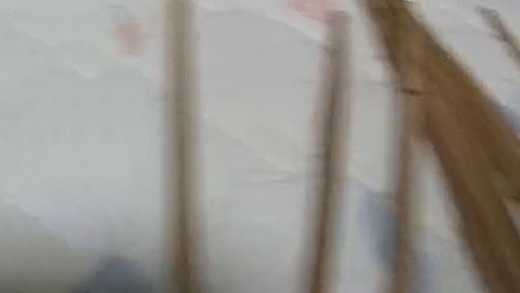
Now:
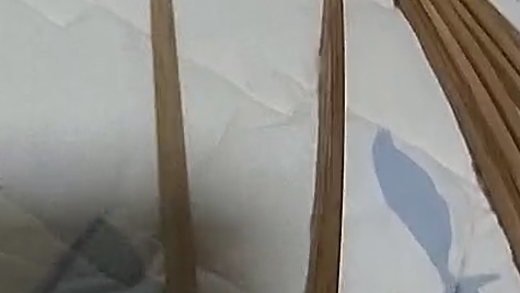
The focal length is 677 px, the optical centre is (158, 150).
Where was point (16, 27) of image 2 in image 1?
[48, 80]
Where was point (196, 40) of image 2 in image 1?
[209, 102]
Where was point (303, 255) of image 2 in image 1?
out of view
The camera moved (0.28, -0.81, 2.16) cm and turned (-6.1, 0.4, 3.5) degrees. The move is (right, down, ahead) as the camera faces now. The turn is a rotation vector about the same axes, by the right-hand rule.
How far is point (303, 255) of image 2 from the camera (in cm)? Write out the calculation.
Match in image 1: out of view, so can't triangulate
Depth: about 17.1 cm
